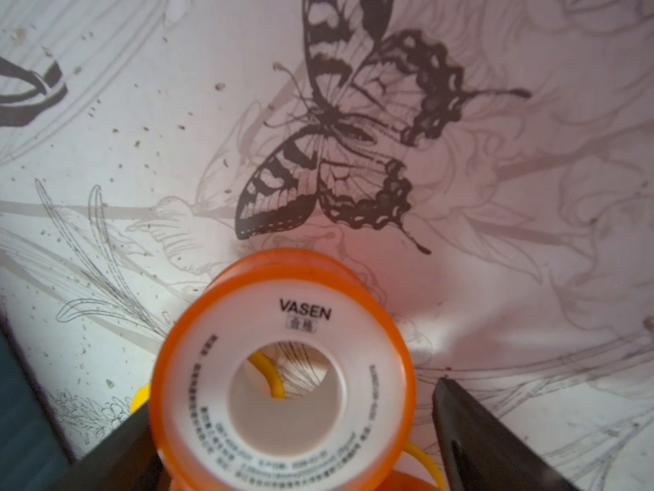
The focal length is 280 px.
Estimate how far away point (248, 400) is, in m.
0.089
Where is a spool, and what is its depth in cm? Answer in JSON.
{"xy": [234, 438], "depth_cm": 7.9}
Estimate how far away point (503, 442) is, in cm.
6.8
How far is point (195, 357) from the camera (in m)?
0.074
